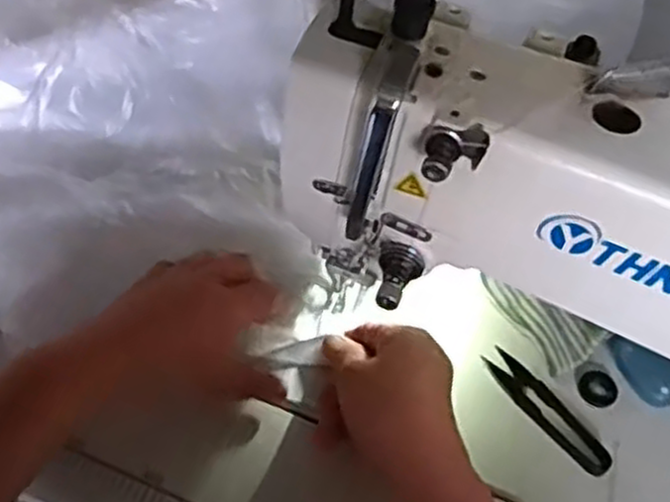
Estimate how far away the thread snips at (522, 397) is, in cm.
50.3
